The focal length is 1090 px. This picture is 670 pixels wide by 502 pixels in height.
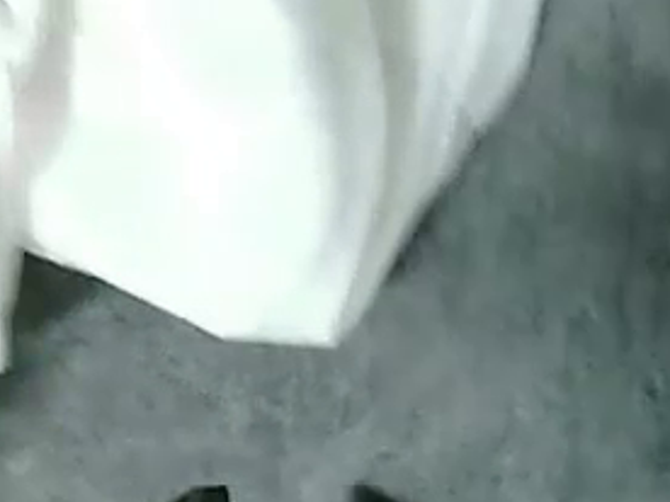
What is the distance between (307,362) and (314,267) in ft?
0.156

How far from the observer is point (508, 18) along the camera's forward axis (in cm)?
23.5

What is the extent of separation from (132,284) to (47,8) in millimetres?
52

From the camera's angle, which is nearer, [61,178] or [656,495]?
[61,178]

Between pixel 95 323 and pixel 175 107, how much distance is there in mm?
79

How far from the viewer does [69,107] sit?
19.9cm

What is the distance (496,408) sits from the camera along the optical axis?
23.8 centimetres

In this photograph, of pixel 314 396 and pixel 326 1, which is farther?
pixel 314 396

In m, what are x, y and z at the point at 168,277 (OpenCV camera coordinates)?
(-0.032, 0.005, 0.209)

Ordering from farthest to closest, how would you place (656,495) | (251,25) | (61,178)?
(656,495) > (61,178) > (251,25)

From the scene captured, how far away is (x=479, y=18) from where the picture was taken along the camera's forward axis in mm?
229

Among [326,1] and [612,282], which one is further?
[612,282]

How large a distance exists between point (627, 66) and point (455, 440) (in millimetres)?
89

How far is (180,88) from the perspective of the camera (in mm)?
193

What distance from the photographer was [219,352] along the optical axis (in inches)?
9.84

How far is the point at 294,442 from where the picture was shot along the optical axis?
24.4 centimetres

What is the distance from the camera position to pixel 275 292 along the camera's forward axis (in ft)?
0.678

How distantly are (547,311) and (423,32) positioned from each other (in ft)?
0.215

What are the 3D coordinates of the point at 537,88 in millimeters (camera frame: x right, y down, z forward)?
(44, -36, 246)

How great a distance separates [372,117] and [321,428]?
0.079 m

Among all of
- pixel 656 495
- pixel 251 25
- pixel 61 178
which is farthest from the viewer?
pixel 656 495

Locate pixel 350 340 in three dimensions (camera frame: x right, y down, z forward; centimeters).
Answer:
(0.4, 2.0, 24.5)

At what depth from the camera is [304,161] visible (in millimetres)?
192
